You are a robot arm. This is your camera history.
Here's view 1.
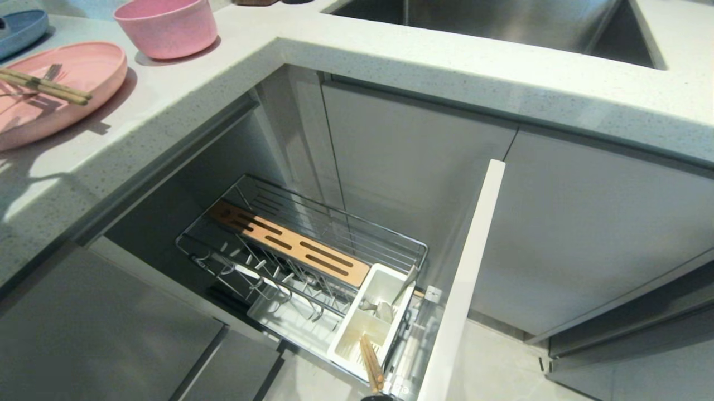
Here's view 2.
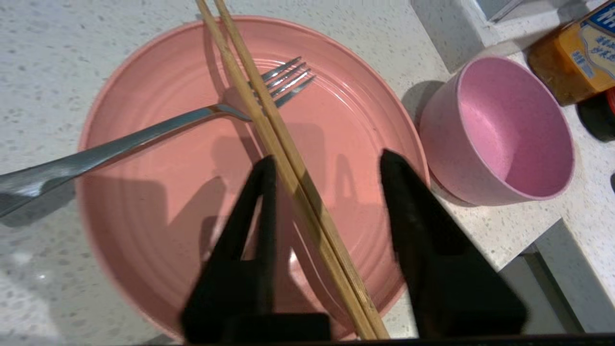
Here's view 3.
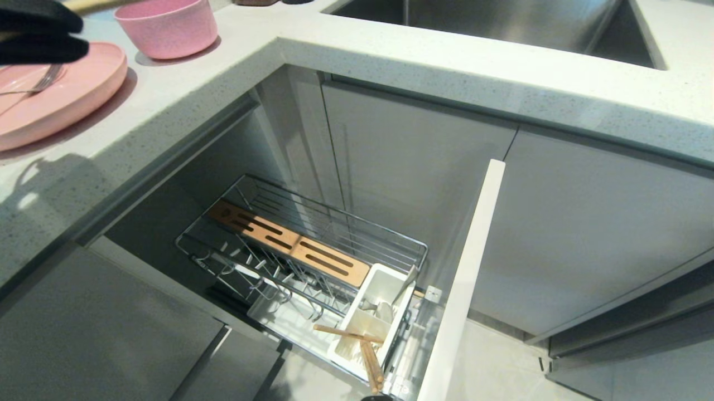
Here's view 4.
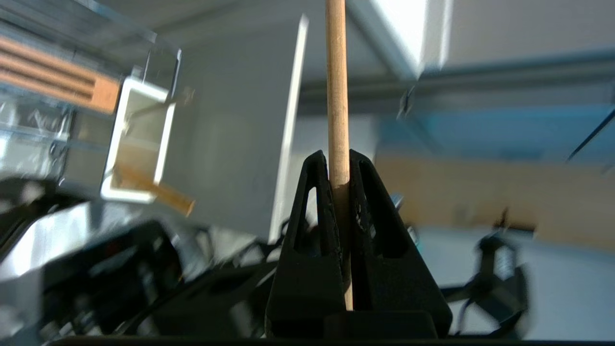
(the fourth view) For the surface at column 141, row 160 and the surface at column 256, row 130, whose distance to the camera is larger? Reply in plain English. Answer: Comparing how far the surface at column 141, row 160 and the surface at column 256, row 130 are from the camera, the farther is the surface at column 141, row 160.
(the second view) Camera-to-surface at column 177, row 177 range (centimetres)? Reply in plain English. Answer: The camera is separated from the surface at column 177, row 177 by 19.4 centimeters.
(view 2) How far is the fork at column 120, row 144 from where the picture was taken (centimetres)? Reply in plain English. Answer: Relative to the camera, the fork at column 120, row 144 sits at a depth of 16.3 centimeters.
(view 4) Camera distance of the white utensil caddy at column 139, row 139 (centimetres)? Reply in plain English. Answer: Relative to the camera, the white utensil caddy at column 139, row 139 sits at a depth of 46.6 centimeters.
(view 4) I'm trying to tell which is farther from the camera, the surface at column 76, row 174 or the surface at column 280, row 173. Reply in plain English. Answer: Of the surface at column 76, row 174 and the surface at column 280, row 173, the one sitting further away is the surface at column 76, row 174.
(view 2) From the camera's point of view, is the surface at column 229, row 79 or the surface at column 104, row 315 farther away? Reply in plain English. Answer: As for the surface at column 104, row 315 and the surface at column 229, row 79, the farther away is the surface at column 229, row 79.
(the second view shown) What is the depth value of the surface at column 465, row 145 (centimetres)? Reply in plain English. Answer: The surface at column 465, row 145 has a depth from the camera of 21.6 centimeters.
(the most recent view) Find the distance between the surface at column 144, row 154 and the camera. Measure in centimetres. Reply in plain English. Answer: The surface at column 144, row 154 has a depth from the camera of 47.1 centimeters.
